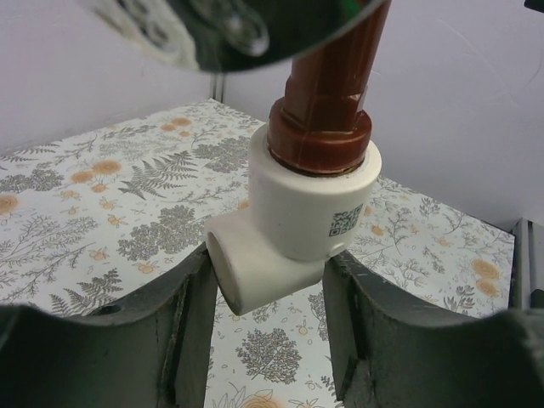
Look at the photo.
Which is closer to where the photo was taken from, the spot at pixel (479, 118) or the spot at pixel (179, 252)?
the spot at pixel (179, 252)
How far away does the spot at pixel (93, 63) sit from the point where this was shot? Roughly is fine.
22 in
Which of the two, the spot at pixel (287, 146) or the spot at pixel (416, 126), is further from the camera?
the spot at pixel (416, 126)
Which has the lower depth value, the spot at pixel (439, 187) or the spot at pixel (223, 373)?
the spot at pixel (223, 373)
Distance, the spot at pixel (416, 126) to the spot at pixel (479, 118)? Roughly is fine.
4 in
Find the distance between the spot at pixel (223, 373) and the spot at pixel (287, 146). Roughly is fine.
11 in
